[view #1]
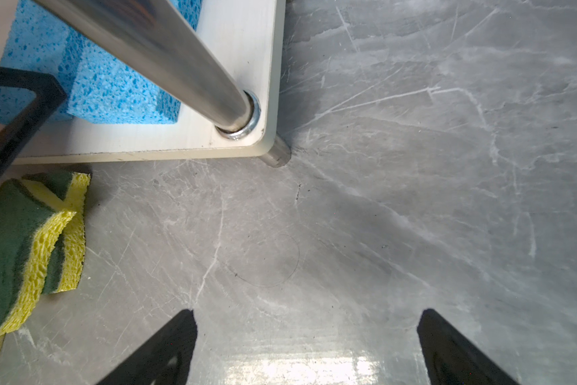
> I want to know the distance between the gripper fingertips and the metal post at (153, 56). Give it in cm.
11.1 cm
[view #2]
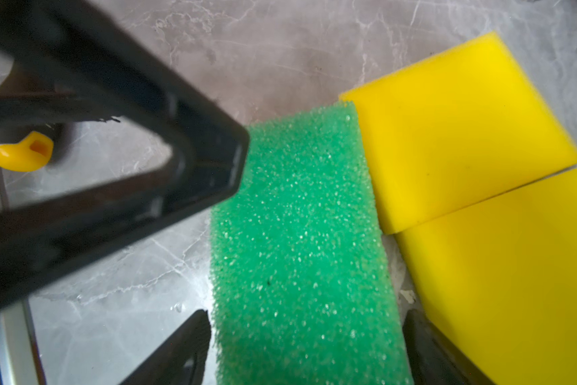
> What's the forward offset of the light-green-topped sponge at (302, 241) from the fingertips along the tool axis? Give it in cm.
0.7 cm
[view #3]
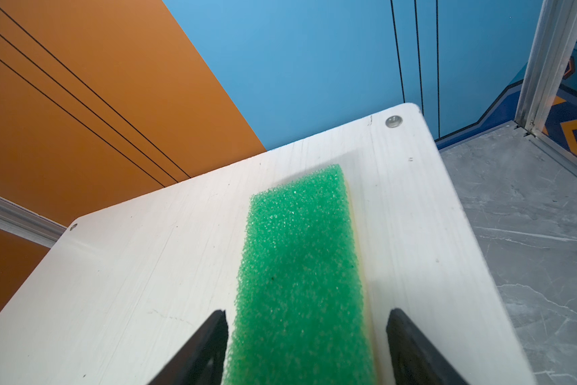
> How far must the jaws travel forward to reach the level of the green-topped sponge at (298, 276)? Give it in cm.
2.3 cm
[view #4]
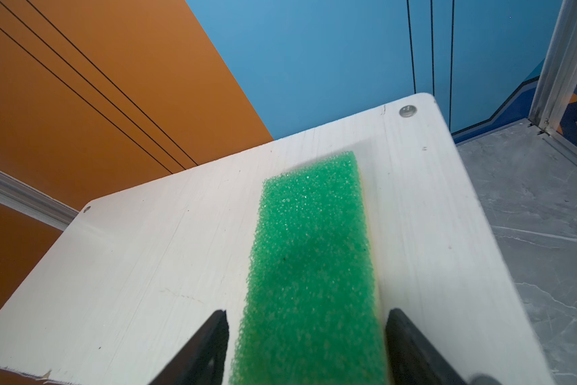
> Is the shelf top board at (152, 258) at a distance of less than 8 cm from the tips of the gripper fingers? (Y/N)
N
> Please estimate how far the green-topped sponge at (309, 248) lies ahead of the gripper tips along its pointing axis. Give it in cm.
3.2 cm
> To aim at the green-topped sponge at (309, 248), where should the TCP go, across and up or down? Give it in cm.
0.1 cm right; 0.9 cm up
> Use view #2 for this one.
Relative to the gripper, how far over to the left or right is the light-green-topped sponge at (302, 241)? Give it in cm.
0.2 cm left
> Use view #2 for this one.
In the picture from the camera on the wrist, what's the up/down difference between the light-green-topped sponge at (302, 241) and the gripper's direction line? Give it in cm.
3.3 cm up
